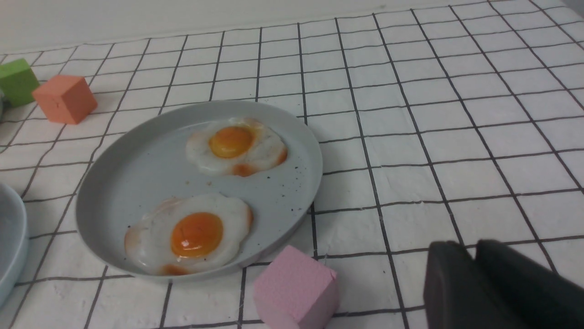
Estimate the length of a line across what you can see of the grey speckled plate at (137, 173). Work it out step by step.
Actual size ≈ 18.4 cm
Edge pixels: (75, 216), (323, 167)
Size in the image = √((323 - 75)² + (216 - 167)²) = 253 px
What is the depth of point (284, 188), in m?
0.320
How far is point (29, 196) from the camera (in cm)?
34.9
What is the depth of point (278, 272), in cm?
21.8
